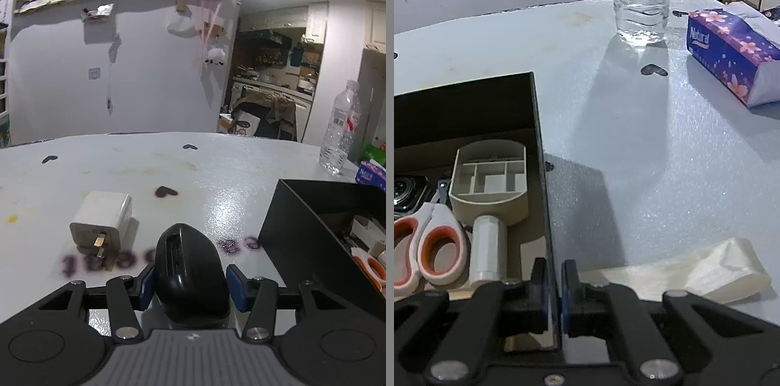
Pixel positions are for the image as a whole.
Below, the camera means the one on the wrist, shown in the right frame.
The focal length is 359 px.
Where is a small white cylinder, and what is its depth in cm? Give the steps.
Location: (487, 247)
Opposite edges: (471, 252), (506, 253)
Span in the image = √((506 - 471)² + (253 - 252)²) = 35 px
Real span ≈ 1.9 cm
Distance = focal length × real span / span in the image = 359 × 1.9 / 35 = 19.5 cm
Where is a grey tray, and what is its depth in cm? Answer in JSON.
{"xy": [492, 182], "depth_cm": 22.2}
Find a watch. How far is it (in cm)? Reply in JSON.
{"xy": [399, 194], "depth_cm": 23.3}
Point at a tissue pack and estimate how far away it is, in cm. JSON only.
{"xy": [750, 62], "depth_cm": 26.1}
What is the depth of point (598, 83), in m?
0.334
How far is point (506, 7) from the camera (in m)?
1.100
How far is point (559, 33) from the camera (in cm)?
43.0
